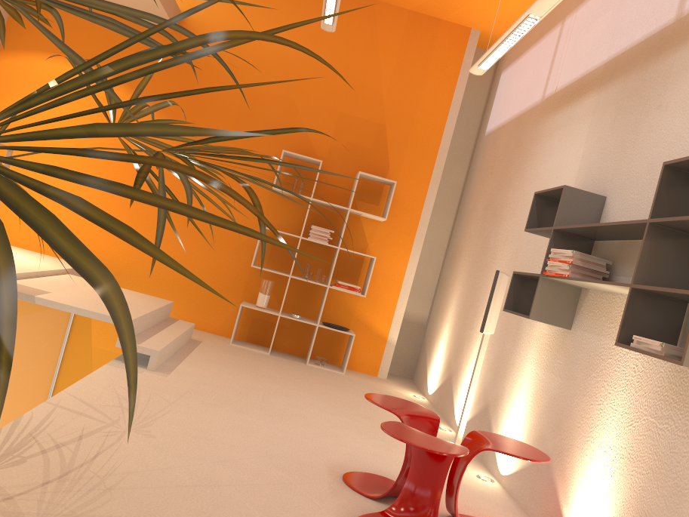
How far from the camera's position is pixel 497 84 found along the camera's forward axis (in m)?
7.23

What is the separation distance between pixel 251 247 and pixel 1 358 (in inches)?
250

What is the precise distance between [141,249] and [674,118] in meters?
3.24

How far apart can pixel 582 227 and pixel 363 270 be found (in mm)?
3804

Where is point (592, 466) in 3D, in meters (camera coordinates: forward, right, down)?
(3.21, 1.18, 0.99)

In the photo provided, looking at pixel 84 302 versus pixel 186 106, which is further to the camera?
pixel 186 106

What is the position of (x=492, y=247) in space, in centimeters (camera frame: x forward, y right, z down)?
(580, 128, -10)

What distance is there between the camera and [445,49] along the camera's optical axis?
7.11m

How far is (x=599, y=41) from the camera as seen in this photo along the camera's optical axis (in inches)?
181

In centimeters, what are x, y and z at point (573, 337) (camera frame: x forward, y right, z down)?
(378, 128, 44)

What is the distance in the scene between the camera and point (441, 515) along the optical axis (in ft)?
11.0

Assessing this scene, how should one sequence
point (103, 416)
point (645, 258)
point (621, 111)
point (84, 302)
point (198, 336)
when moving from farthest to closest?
1. point (198, 336)
2. point (84, 302)
3. point (621, 111)
4. point (103, 416)
5. point (645, 258)

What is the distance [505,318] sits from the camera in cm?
498

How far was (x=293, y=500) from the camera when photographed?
303 centimetres

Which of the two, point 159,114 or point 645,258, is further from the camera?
point 159,114

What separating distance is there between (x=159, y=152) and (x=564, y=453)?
2762mm

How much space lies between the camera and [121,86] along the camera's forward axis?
22.6ft

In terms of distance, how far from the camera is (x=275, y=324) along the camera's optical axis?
277 inches

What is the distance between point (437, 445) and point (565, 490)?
3.25 ft

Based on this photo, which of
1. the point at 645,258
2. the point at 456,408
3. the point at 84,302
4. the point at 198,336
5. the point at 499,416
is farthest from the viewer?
the point at 198,336

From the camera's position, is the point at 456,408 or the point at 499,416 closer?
the point at 499,416

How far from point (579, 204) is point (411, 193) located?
11.1ft

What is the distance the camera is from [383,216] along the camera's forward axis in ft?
22.6
